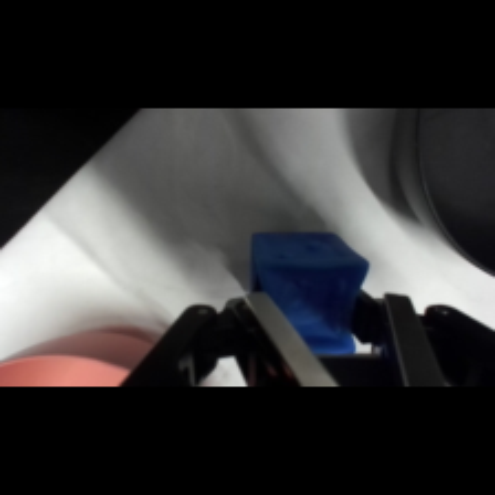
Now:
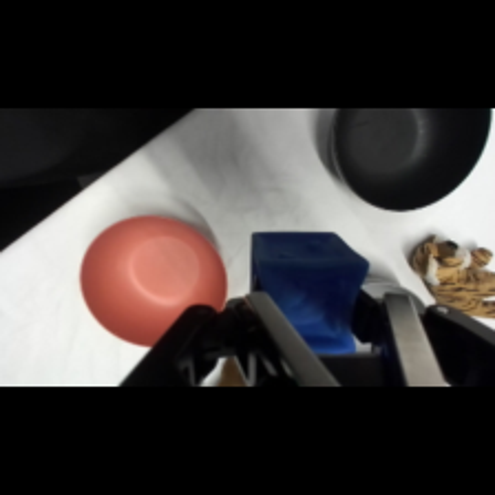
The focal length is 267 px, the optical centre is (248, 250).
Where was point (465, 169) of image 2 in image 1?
out of view
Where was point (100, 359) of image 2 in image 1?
out of view
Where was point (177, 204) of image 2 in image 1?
[121, 297]
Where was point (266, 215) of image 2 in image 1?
hidden
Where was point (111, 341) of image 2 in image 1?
out of view
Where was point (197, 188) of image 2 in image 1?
[152, 267]
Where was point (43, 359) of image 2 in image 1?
out of view
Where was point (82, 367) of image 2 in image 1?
out of view
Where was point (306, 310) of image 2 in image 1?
moved
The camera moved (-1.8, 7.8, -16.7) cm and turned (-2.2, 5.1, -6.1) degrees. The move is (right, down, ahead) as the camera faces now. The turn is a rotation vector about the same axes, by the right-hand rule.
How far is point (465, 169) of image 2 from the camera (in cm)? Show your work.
In image 1: out of view, so can't triangulate
Estimated depth: about 30.6 cm
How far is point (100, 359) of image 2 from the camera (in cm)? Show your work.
In image 1: out of view, so can't triangulate
Estimated depth: about 40.7 cm
